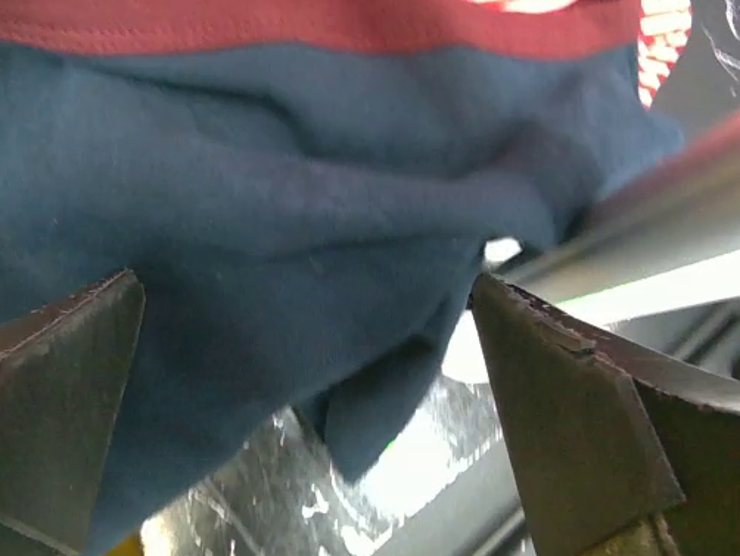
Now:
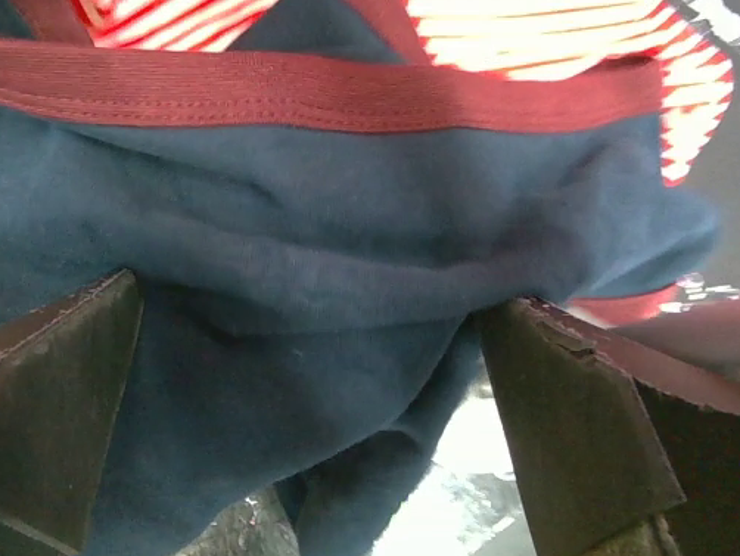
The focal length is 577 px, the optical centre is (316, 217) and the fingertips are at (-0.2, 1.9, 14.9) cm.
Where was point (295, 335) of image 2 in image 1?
[316, 250]
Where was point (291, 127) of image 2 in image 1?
[301, 46]
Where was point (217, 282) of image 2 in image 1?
[238, 202]
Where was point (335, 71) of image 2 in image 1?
out of view
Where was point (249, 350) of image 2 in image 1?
[273, 269]
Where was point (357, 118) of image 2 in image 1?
[361, 38]
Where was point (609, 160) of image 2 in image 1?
[592, 84]
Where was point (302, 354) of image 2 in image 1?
[324, 269]
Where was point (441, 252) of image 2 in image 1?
[450, 162]
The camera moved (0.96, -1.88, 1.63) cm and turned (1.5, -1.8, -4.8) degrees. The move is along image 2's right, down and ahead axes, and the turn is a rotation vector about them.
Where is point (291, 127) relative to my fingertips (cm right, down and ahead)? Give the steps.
Same point in image 1: (301, 46)
Lens distortion: small
With the camera's turn undone = (301, 46) rotated by (-1.5, 1.8, 4.8) degrees = (333, 62)
Disparity in y = 62 - 127 = -65 px
Pixels from centre = 62 - 217 = -155 px
Depth = (focal length · move down - pixels from centre · move ahead) / disparity = (577 · (-1.88) - (-155) · 1.63) / (-65) = (-1084.76 - (-252.65)) / (-65) = -832.11 / (-65) = 12.8 cm
Right of the camera = (x - centre x) · depth / focal length = (291 - 316) · 12.8 / 577 = -0.6 cm
Down from the camera = (y - centre y) · depth / focal length = (127 - 217) · 12.8 / 577 = -2.0 cm
Offset = (right, down, depth) - fingertips = (-0.6, -2.0, 12.8) - (-0.2, 1.9, 14.9) = (-0.4, -3.9, -2.1) cm
Between the fingers? no
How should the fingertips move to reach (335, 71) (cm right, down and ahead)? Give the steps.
Same point in image 1: out of view, so can't triangulate
Depth by eye ≈ 13.7 cm
Right of the camera = (x - centre x) · depth / focal length = (335 - 316) · 13.7 / 577 = 0.5 cm
Down from the camera = (y - centre y) · depth / focal length = (71 - 217) · 13.7 / 577 = -3.5 cm
Offset = (right, down, depth) - fingertips = (0.5, -3.5, 13.7) - (-0.2, 1.9, 14.9) = (0.7, -5.4, -1.2) cm
Between the fingers? no
